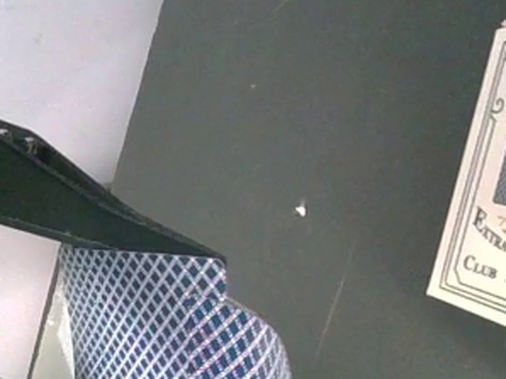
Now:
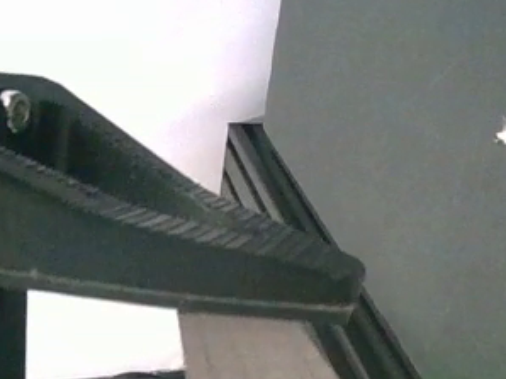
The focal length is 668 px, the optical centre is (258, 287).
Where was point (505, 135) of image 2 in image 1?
[301, 209]
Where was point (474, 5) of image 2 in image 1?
[287, 120]
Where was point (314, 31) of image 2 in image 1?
[166, 119]
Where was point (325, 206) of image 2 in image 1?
hidden
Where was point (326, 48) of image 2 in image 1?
[175, 134]
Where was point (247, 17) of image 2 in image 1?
[106, 98]
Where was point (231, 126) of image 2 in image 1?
hidden
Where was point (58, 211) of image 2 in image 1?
moved
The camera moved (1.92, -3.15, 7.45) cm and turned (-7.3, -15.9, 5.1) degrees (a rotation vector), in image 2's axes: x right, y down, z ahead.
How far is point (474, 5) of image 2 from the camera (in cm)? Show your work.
Same point in image 1: (287, 120)
Lens distortion: small
Without the rotation = (287, 120) rotated by (7.3, 15.9, -5.1) degrees = (465, 4)
Shift in x = 465 − 474 = -9 px, too small to triangulate
Depth by eye ≈ 23.5 cm
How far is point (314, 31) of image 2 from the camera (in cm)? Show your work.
Same point in image 1: (166, 119)
Lens distortion: small
Without the rotation = (166, 119) rotated by (7.3, 15.9, -5.1) degrees = (333, 26)
Shift in x = 333 − 314 = 19 px
Pixels from centre = 333 − 258 = 75 px
Depth = (focal length × move right − pixels from centre × move ahead) ÷ shift = (668 × 1.92 − 75 × 7.45) ÷ 19 = (1282.56 − 558.75) ÷ 19 = 723.81 ÷ 19 = 38.1 cm
